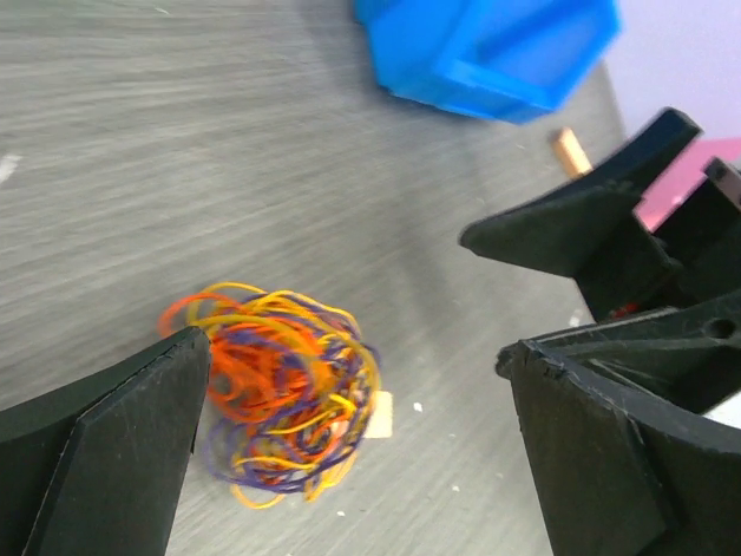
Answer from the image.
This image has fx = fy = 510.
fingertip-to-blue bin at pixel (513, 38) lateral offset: Right by 0.118 m.
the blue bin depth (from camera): 0.398 m.
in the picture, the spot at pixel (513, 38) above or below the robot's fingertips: Above.
